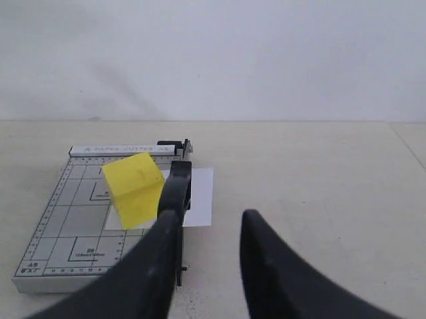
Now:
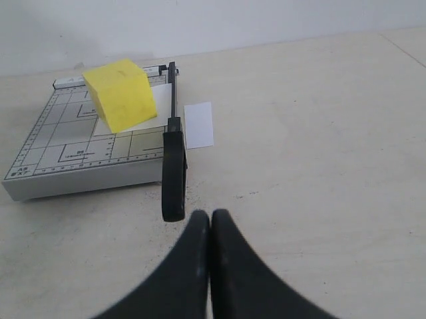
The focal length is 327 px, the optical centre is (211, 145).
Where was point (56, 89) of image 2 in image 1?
[71, 157]
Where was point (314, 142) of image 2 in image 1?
[319, 260]
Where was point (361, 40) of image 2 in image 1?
[373, 131]
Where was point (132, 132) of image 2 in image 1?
[142, 231]
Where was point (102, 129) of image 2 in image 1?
[113, 221]
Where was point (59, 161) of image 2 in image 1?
[69, 259]
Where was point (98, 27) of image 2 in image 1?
[118, 88]
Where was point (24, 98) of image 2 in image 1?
[38, 152]
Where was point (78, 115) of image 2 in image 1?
[91, 198]
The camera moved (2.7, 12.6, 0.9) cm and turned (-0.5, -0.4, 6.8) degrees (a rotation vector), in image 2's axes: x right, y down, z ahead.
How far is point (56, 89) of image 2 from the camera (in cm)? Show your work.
In image 1: (71, 157)
Lens distortion: small
Without the rotation = (71, 157) rotated by (0.5, 0.4, -6.8) degrees = (76, 170)
Disparity in y = 170 - 89 = 81 px
Pixels from centre = 170 - 145 = 25 px
Depth = (focal length * move down - pixels from centre * move ahead) / disparity = (327 * 12.6 - 25 * 0.9) / 81 = (4120.2 - 22.5) / 81 = 4097.7 / 81 = 50.6 cm
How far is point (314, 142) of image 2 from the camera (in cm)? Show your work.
In image 1: (319, 260)
Lens distortion: small
Without the rotation = (319, 260) rotated by (0.5, 0.4, -6.8) degrees = (334, 243)
Disparity in y = 243 - 142 = 101 px
Pixels from centre = 243 - 145 = 98 px
Depth = (focal length * move down - pixels from centre * move ahead) / disparity = (327 * 12.6 - 98 * 0.9) / 101 = (4120.2 - 88.2) / 101 = 4032 / 101 = 39.9 cm
